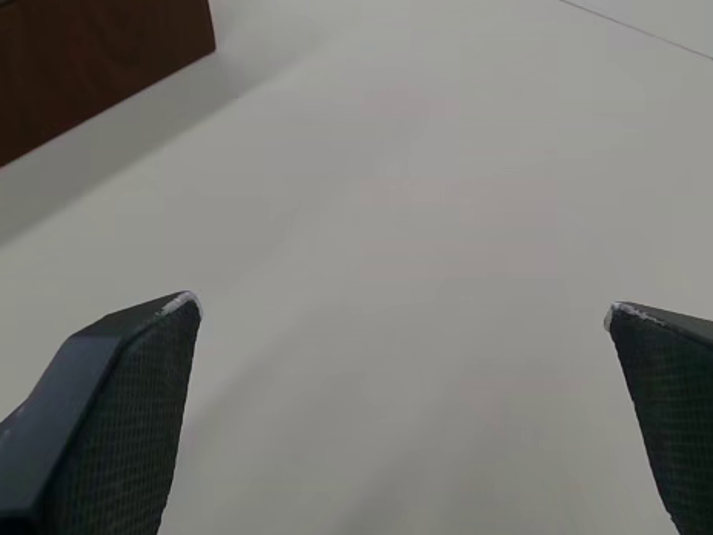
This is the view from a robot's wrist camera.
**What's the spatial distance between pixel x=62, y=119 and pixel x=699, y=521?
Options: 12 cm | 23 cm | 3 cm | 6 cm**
23 cm

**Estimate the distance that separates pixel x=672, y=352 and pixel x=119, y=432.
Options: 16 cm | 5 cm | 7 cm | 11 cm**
7 cm

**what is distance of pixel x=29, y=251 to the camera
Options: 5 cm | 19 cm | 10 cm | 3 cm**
19 cm

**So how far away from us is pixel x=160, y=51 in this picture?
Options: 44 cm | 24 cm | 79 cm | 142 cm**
24 cm

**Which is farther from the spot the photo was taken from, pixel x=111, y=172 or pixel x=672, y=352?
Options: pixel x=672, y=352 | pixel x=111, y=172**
pixel x=111, y=172

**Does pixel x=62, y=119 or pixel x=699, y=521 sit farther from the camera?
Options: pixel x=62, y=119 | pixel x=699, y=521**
pixel x=62, y=119

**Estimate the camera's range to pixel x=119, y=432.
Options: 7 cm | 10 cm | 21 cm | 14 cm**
7 cm

